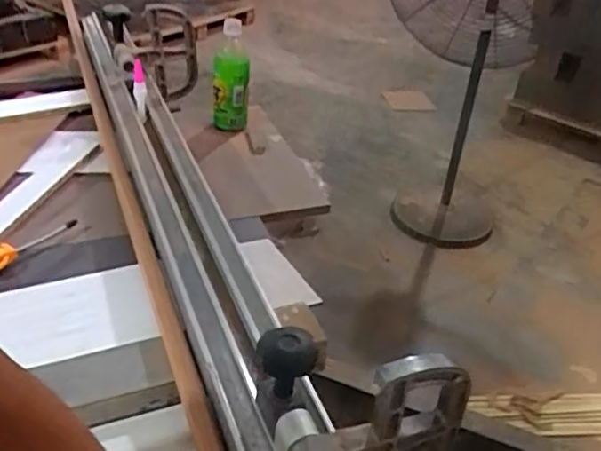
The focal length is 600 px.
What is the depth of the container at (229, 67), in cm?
110.9
